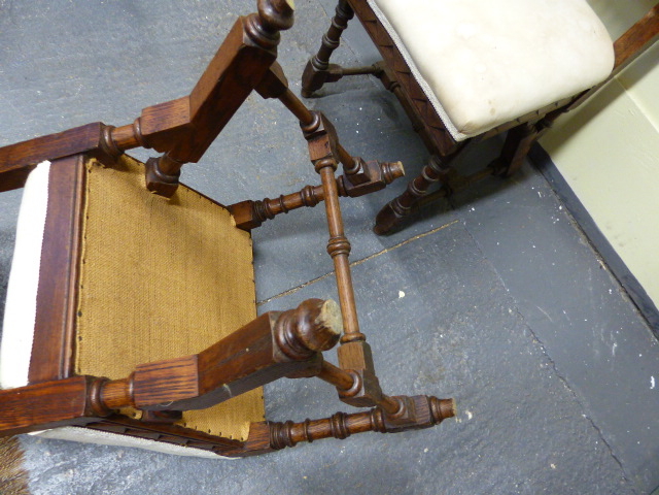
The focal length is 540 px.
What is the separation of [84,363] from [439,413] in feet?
2.12

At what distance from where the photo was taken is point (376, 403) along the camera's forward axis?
0.94 meters

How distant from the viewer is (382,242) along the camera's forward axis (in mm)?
1599

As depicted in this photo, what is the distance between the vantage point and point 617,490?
4.64ft

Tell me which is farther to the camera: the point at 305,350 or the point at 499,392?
the point at 499,392

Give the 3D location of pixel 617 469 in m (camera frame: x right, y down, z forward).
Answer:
(0.76, 0.59, 1.44)

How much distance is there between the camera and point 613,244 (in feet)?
5.47

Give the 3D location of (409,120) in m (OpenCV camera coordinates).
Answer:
(0.26, -0.42, 1.79)

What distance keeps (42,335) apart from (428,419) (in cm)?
69

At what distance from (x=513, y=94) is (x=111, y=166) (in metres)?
0.79

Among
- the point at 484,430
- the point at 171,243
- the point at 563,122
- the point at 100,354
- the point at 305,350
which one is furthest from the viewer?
the point at 563,122

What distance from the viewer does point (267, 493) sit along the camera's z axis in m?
1.28

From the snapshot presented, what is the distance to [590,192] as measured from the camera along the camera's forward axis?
1.69 meters

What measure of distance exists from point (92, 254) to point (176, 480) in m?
0.65

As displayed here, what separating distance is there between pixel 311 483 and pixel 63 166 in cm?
90

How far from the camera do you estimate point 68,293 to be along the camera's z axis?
832 mm

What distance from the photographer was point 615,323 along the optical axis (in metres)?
1.62

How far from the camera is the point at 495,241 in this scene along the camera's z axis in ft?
5.45

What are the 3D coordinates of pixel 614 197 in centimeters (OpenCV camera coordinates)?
(86, -15, 163)

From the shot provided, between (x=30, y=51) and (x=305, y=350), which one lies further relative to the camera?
(x=30, y=51)

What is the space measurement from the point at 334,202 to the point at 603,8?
1.03 metres

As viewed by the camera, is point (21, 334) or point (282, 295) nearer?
point (21, 334)

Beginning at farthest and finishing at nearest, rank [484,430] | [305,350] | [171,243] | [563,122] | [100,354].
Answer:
1. [563,122]
2. [484,430]
3. [171,243]
4. [100,354]
5. [305,350]
